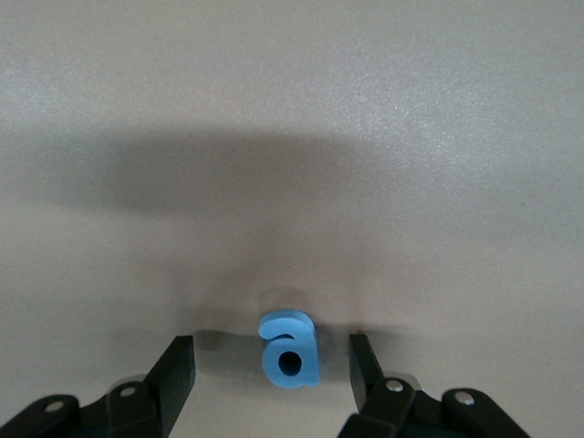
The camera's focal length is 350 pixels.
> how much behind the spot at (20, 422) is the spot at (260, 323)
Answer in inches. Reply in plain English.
Roughly 2.0 inches.
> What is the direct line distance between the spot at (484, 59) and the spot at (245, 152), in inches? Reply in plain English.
That's roughly 3.7 inches.
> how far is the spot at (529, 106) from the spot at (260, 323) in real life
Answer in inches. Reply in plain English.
Somewhere around 5.2 inches.
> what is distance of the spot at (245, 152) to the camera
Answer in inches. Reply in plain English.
Somewhere near 5.4 inches.
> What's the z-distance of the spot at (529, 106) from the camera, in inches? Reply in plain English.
Somewhere near 5.1 inches.
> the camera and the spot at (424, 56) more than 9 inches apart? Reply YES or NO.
NO
